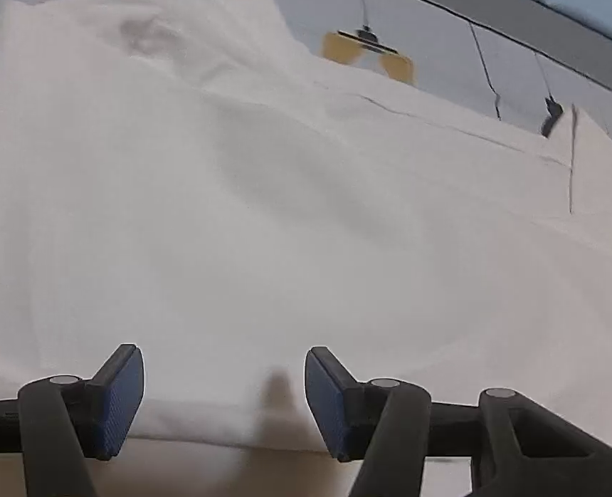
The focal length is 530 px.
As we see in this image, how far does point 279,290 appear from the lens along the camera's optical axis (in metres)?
0.223

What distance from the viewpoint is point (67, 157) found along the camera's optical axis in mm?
208

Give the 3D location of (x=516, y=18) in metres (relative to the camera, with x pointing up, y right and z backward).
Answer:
(0.201, 0.195, -0.416)

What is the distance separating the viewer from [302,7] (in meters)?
0.310

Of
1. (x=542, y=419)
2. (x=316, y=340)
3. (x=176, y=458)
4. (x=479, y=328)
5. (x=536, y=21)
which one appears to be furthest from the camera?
(x=536, y=21)

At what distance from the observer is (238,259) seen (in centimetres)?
22.2

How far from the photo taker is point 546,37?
42.1 cm

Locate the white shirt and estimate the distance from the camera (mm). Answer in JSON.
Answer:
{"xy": [240, 209], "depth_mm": 232}

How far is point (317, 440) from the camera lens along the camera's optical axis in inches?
7.84

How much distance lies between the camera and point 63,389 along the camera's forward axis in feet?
0.308

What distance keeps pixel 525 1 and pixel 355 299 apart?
15.03 inches

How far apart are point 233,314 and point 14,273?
8.9 centimetres

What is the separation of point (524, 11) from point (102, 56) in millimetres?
386

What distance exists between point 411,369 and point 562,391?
0.099m

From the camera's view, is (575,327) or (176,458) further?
(575,327)

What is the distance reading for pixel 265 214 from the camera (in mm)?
236

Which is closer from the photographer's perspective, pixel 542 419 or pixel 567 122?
pixel 542 419

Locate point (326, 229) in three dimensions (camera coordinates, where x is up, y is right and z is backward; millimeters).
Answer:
(9, 9, -244)
